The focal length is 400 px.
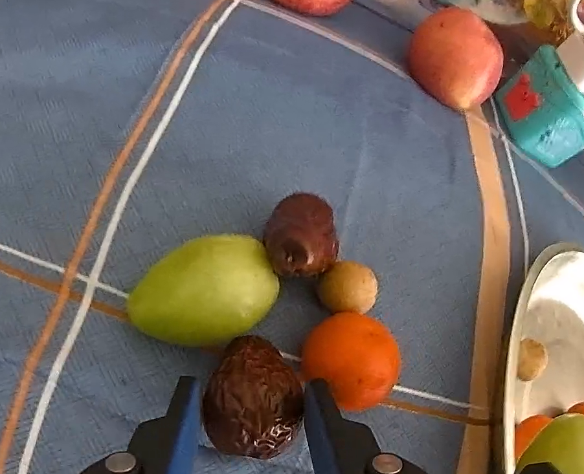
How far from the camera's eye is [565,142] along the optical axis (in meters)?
0.290

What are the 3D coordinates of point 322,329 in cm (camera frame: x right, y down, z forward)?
(1.2, 3.4, 14.5)

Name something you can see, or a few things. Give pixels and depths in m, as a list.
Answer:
- tangerine (349,361): 0.134 m
- green mango (204,289): 0.125 m
- wrinkled dark date (253,405): 0.118 m
- small brown fruit (346,286): 0.158 m
- teal house-shaped box (550,116): 0.274 m

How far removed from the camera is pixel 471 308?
0.205 metres

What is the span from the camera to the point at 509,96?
1.044 feet

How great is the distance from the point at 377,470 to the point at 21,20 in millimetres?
284

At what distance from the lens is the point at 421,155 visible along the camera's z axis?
236 millimetres

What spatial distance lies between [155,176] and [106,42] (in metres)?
0.099

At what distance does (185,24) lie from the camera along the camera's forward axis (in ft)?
0.710

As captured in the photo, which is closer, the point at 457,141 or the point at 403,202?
the point at 403,202

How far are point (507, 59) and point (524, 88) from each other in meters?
0.048

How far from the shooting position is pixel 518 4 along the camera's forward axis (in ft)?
0.903

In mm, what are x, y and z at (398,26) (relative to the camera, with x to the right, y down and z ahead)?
(101, -195, 322)

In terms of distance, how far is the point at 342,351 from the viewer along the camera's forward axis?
136mm

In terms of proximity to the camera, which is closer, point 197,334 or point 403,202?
point 197,334

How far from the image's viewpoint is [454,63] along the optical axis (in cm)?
24.7

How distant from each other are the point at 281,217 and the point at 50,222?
9.5 centimetres

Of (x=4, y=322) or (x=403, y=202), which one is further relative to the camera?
(x=403, y=202)
